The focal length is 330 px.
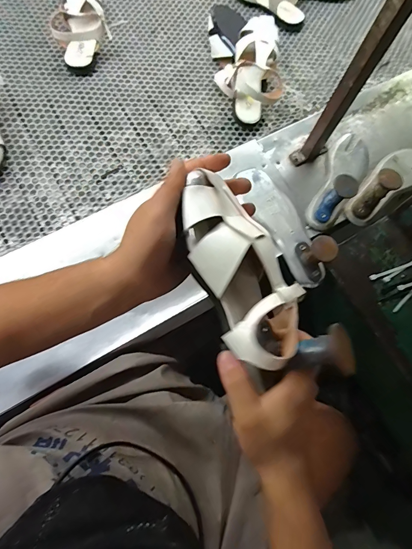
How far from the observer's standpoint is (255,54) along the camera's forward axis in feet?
2.316

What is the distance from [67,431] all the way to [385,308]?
0.559m

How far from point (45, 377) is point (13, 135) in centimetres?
50.7

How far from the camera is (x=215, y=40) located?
796mm

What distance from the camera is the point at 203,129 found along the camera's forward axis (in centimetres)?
74.4

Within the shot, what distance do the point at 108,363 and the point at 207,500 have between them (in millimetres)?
257

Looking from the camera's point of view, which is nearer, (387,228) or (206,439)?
(206,439)

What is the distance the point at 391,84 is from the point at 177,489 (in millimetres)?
960

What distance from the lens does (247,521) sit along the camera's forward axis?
1.640ft

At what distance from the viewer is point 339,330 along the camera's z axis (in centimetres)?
29.9

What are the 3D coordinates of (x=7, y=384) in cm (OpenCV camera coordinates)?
(-31.4, 17.5, 53.7)

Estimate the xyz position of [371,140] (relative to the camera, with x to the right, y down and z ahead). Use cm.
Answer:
(37.7, -30.6, 74.6)

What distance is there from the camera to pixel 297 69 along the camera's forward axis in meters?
0.813

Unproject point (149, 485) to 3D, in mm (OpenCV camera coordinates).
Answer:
(-69, 260, 415)

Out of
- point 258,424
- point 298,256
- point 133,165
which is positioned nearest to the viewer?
point 258,424

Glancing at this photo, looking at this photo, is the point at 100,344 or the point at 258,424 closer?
the point at 258,424

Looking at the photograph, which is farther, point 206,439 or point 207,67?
point 207,67

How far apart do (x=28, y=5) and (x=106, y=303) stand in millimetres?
938

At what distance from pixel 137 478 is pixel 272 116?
745 millimetres

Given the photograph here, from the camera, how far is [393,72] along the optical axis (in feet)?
2.753

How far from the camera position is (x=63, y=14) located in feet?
2.510

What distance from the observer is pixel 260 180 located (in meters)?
0.665

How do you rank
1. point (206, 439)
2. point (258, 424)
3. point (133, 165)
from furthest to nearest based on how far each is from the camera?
point (133, 165)
point (206, 439)
point (258, 424)
